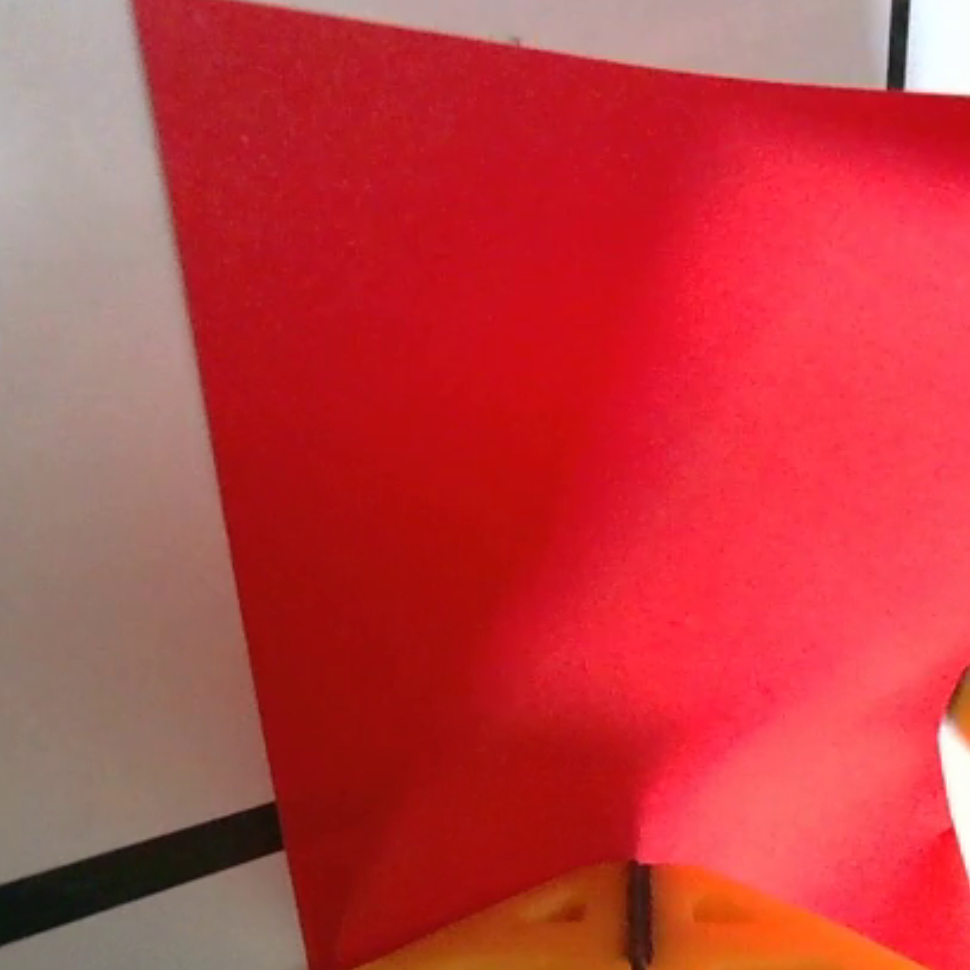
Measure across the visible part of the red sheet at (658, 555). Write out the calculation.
True size ≈ 6.9 cm
Opposite edges: (619, 857), (720, 78)
Size in the image = √((720 − 619)² + (857 − 78)²) = 786 px
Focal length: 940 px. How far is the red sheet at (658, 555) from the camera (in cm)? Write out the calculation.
Depth = focal length × true size / size in the image = 940 × 6.9 / 786 = 8.3 cm
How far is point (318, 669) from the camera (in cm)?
6.3
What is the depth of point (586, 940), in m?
0.075
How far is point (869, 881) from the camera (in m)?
0.121
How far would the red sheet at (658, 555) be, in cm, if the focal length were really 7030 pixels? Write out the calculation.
Depth = focal length × true size / size in the image = 7030 × 6.9 / 786 = 61.7 cm
